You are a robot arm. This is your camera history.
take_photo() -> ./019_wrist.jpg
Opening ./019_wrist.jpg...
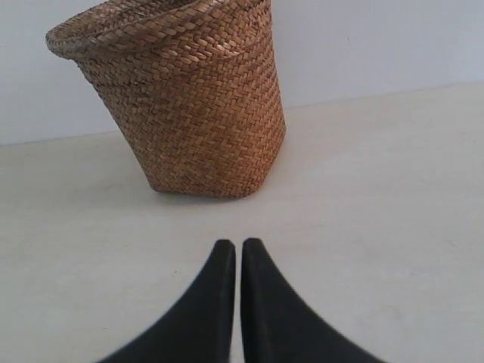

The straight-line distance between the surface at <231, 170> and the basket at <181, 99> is 107 mm.
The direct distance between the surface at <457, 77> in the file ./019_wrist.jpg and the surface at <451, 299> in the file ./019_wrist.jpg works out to 399 mm.
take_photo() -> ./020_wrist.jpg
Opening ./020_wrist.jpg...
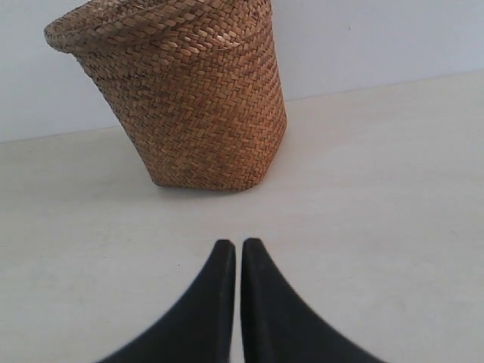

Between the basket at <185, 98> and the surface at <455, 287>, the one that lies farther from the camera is the basket at <185, 98>.
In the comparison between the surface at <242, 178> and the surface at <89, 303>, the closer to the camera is the surface at <89, 303>.
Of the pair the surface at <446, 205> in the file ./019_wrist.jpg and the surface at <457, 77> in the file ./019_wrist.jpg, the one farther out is the surface at <457, 77> in the file ./019_wrist.jpg.
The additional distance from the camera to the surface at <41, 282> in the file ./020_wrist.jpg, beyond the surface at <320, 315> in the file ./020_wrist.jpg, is 122 mm.
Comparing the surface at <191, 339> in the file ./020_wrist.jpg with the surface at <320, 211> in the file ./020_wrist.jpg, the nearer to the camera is the surface at <191, 339> in the file ./020_wrist.jpg.
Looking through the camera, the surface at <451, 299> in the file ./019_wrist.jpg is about 296 mm away.
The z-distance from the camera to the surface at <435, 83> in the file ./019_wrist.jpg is 582 mm.
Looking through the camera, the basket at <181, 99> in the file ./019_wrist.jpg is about 372 mm away.
